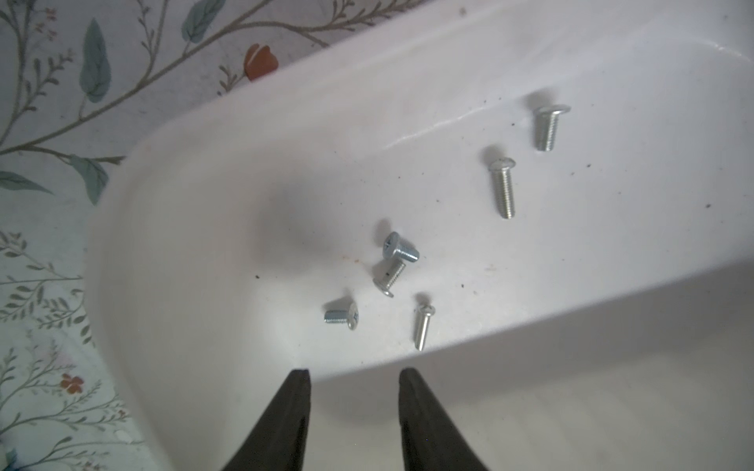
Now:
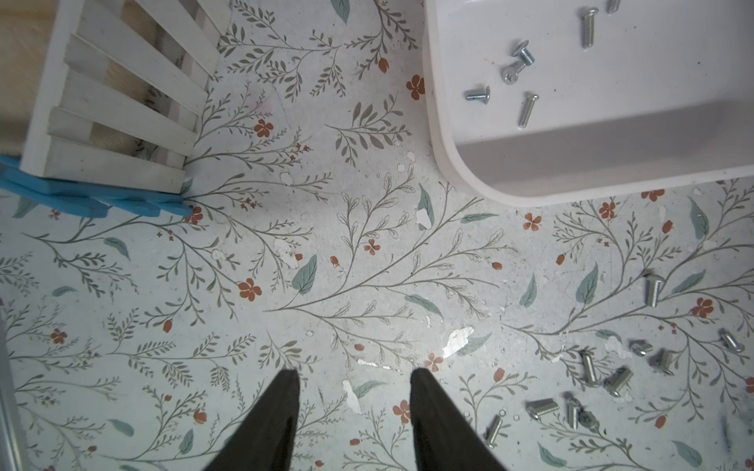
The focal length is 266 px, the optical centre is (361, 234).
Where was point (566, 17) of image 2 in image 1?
[464, 167]
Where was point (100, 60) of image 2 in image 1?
out of view
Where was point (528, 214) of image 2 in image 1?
hidden
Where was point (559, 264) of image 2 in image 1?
out of view
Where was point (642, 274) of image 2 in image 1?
out of view
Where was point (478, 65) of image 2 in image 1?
[335, 266]
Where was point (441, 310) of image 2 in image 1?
out of view
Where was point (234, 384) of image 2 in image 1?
out of view
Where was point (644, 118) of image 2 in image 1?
[617, 308]
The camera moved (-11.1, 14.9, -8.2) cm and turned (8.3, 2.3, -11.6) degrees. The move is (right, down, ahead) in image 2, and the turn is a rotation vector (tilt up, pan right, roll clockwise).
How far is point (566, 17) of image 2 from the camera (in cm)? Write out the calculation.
Same point in image 1: (464, 167)
Lens distortion: small, but non-square pixels can throw off triangulation
Depth by eye ≈ 19.4 cm
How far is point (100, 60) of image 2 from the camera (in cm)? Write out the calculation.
Same point in image 1: out of view, so can't triangulate
Depth by eye ≈ 13.3 cm
